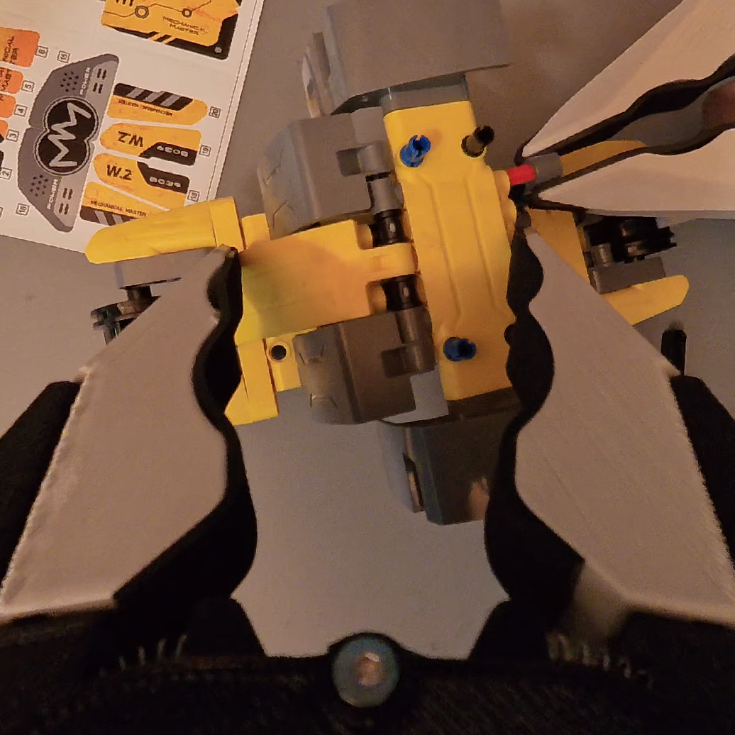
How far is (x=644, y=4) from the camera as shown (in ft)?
0.905

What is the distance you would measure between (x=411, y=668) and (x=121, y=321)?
5.83 inches

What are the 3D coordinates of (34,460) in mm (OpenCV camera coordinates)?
(-45, 12, 80)

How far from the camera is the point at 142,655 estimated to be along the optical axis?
69 millimetres

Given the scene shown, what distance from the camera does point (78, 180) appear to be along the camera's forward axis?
23.5 centimetres

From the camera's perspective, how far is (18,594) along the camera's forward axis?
6.5 centimetres

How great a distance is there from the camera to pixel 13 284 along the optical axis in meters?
0.233

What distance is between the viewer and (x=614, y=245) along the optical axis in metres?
0.180

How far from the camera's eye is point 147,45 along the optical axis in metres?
0.238

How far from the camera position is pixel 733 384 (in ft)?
0.938

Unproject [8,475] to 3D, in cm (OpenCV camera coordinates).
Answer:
(-4.7, 1.3, 7.8)

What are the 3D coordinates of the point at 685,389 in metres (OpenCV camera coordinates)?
(0.051, 0.002, 0.091)

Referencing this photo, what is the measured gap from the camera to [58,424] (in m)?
0.085
